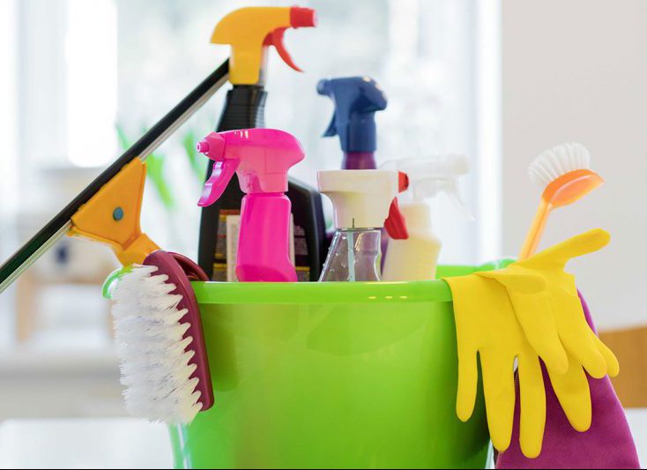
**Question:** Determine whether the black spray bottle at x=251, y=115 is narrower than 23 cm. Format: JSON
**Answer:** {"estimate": true}

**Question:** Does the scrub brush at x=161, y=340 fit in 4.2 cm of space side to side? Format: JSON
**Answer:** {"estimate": false}

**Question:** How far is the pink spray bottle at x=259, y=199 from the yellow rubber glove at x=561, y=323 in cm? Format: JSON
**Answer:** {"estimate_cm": 23.7}

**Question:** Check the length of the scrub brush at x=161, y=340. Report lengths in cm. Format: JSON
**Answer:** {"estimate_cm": 11.7}

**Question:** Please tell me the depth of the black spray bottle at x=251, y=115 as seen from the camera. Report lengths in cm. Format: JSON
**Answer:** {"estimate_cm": 95.8}

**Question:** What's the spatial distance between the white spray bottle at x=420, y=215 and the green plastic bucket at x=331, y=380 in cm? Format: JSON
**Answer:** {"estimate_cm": 23.7}

